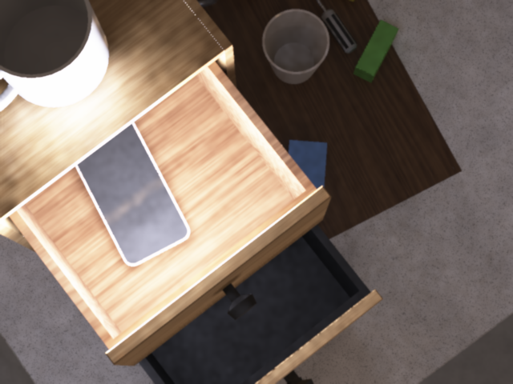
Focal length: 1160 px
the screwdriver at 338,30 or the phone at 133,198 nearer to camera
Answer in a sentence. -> When the screwdriver at 338,30 and the phone at 133,198 are compared by distance to the camera, the closer is the phone.
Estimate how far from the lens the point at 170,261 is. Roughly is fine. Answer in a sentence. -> The distance between the lens and the point at 170,261 is 1.1 metres.
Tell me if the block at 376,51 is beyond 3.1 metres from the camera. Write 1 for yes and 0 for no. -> 0
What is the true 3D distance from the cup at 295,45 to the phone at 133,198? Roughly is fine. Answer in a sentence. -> The 3D distance between the cup at 295,45 and the phone at 133,198 comes to 0.6 metres.
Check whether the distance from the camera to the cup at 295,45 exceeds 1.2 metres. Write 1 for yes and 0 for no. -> 1
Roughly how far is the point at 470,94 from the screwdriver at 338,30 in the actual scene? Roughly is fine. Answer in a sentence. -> distance from the point at 470,94 to the screwdriver at 338,30 is roughly 0.2 metres
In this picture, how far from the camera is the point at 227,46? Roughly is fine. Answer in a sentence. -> The z-distance from the camera to the point at 227,46 is 1.0 metres.
